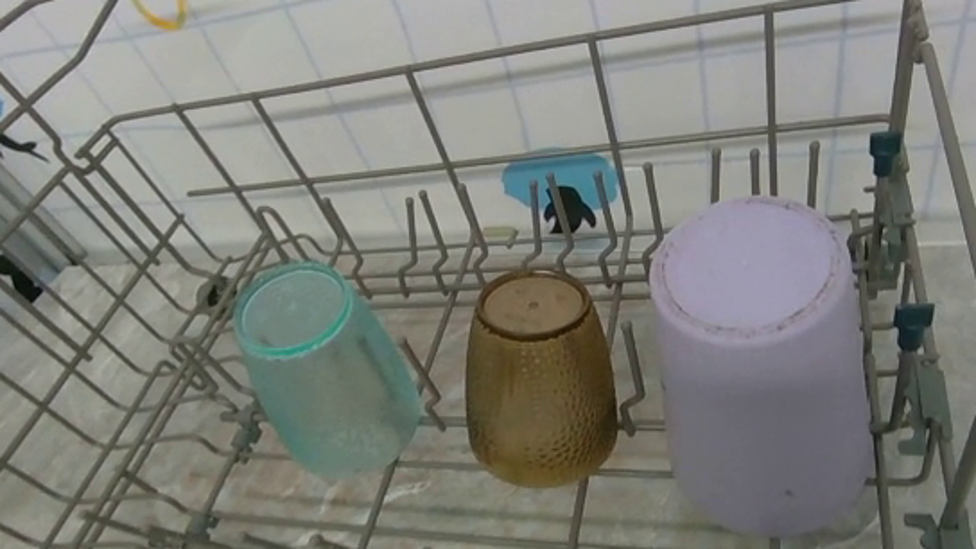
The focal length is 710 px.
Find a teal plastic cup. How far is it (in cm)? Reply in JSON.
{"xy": [323, 372], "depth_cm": 31.0}
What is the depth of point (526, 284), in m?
0.306
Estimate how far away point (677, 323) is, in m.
0.216
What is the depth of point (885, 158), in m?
0.312
